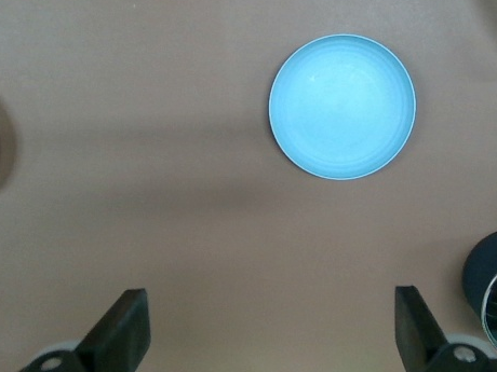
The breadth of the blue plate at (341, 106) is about 20 centimetres.
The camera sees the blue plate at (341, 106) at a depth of 58 centimetres.
